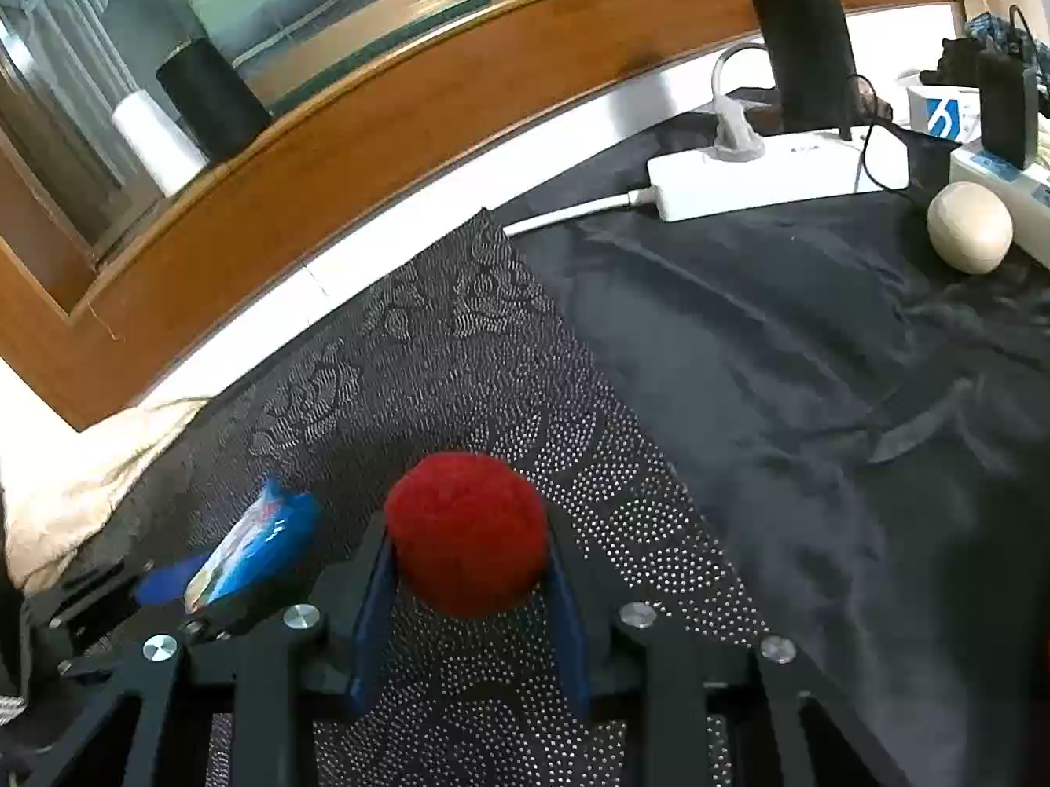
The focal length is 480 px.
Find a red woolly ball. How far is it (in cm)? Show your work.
Pixel: (465, 522)
Edge pixels: (395, 552), (545, 512)
Apparent size = sqrt((545 - 395)^2 + (552 - 512)^2) = 155 px
True size: about 3.5 cm
Distance = focal length * true size / apparent size = 480 * 3.5 / 155 = 10.8 cm
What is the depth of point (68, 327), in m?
0.339
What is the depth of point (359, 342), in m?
0.328
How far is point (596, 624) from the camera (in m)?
0.075
